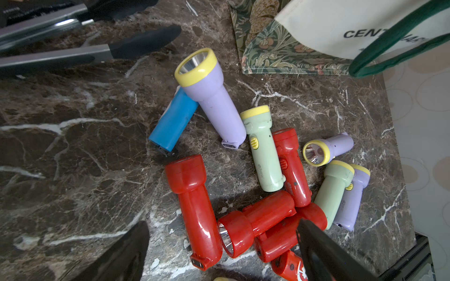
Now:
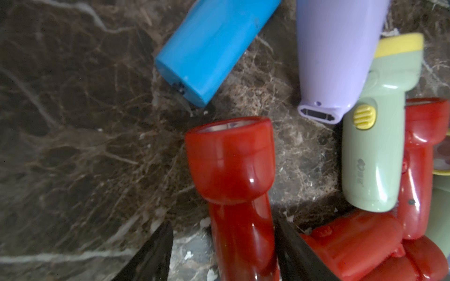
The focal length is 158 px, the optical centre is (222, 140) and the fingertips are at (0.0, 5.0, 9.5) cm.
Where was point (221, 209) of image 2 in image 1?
[182, 195]
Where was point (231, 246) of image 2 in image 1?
[188, 214]
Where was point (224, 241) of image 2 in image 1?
[186, 211]
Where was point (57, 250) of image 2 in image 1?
[104, 231]
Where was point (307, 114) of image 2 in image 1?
[226, 146]
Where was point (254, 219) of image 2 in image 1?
[197, 197]
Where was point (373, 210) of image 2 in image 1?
[272, 191]
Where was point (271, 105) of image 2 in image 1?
[208, 144]
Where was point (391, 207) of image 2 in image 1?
[281, 187]
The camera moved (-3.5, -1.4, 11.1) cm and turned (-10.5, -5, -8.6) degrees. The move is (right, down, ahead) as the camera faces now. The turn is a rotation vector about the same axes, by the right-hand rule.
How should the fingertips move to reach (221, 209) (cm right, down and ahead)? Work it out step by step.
Match in image 1: (182, 195)
Lens distortion: small
With the camera's turn undone = (182, 195) rotated by (10.5, 5, 8.6) degrees = (193, 158)
Parallax in y = 158 - 209 = -51 px
Pixels from centre = 158 - 140 = 18 px
Depth = (focal length * move down - pixels from centre * move ahead) / parallax = (158 * (-1.4) - 18 * 11.1) / (-51) = (-221.2 - 199.8) / (-51) = -421 / (-51) = 8.3 cm
Right of the camera ≈ -0.1 cm
Down from the camera ≈ 3.4 cm
From the fingertips = (right, down, depth) - fingertips = (-0.1, 3.4, 8.3) - (0.0, 5.0, 9.5) = (-0.1, -1.6, -1.2) cm
If I closed now, would that point be between the fingertips? no
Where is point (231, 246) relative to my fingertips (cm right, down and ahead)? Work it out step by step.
Match in image 1: (188, 214)
Lens distortion: small
With the camera's turn undone = (188, 214) rotated by (10.5, 5, 8.6) degrees = (196, 176)
Parallax in y = 176 - 246 = -70 px
Pixels from centre = 176 - 140 = 36 px
Depth = (focal length * move down - pixels from centre * move ahead) / parallax = (158 * (-1.4) - 36 * 11.1) / (-70) = (-221.2 - 399.6) / (-70) = -620.8 / (-70) = 8.9 cm
Right of the camera ≈ 0.5 cm
Down from the camera ≈ 5.6 cm
From the fingertips = (right, down, depth) - fingertips = (0.5, 5.6, 8.9) - (0.0, 5.0, 9.5) = (0.5, 0.6, -0.6) cm
If I closed now, would that point be between the fingertips? yes
